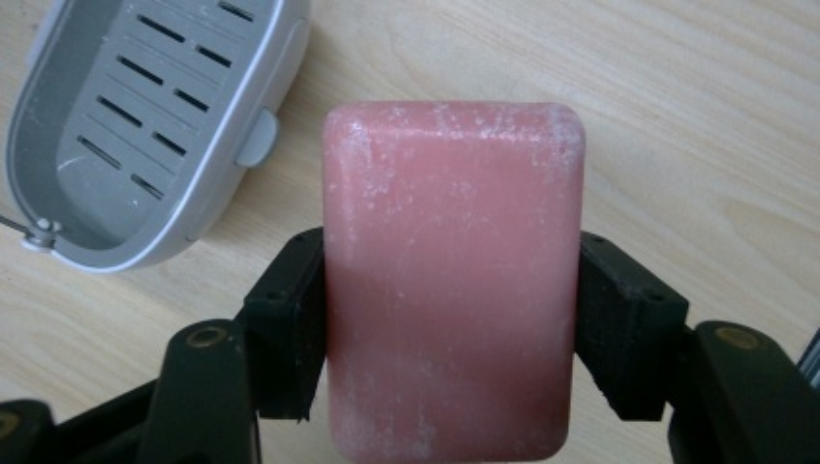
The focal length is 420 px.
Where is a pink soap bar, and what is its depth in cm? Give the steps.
Position in the image: (453, 176)
Endpoints: (327, 282), (575, 282)
Size in pixels = 575 - 327 = 248 px
Actual size ~ 4.5 cm
Depth = focal length * actual size / size in pixels = 420 * 4.5 / 248 = 7.6 cm
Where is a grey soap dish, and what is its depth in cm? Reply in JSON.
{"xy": [161, 78], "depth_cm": 14.9}
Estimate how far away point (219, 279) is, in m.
0.181
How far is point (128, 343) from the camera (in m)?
0.185
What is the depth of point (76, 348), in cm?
18.7
